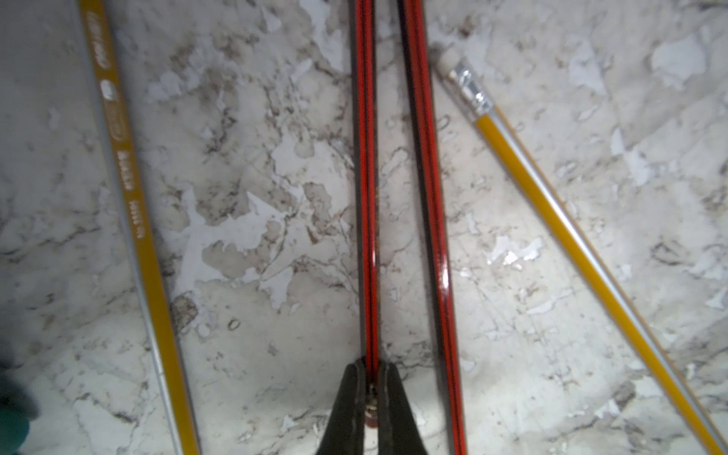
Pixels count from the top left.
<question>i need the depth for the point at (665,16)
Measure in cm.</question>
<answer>7.0 cm</answer>
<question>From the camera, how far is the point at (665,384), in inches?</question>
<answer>3.7 in</answer>
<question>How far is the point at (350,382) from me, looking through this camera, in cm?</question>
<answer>8.2 cm</answer>
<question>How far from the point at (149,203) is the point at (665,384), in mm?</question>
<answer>192 mm</answer>
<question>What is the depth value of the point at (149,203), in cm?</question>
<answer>8.2 cm</answer>
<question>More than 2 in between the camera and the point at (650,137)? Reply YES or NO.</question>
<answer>YES</answer>
